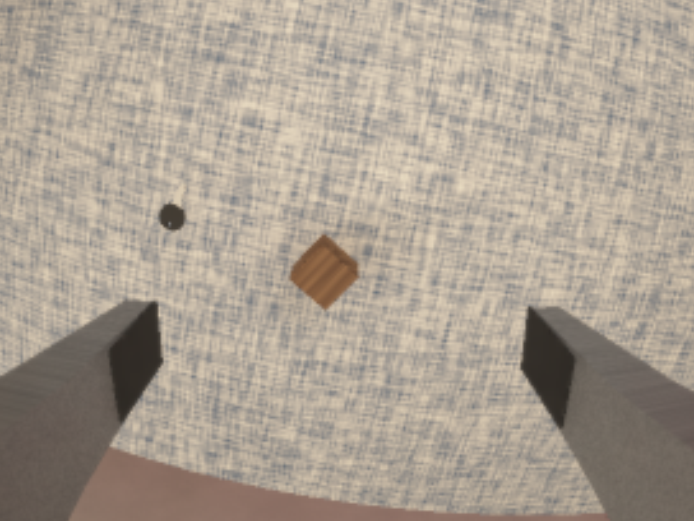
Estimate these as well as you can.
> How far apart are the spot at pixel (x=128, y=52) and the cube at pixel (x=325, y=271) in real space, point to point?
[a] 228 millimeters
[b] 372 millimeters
[a] 228 millimeters
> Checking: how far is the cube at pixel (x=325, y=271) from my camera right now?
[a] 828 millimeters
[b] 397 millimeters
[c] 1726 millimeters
[b] 397 millimeters
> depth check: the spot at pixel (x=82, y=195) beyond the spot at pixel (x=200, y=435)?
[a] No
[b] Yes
[a] No
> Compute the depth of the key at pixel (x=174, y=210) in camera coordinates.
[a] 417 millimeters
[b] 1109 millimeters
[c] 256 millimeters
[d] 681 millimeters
[a] 417 millimeters
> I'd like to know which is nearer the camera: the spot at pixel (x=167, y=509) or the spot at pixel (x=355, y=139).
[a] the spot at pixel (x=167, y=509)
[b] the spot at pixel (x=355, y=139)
[b] the spot at pixel (x=355, y=139)
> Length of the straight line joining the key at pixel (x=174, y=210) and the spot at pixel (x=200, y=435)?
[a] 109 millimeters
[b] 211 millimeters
[b] 211 millimeters
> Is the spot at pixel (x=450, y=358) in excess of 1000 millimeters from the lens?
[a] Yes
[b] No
[b] No
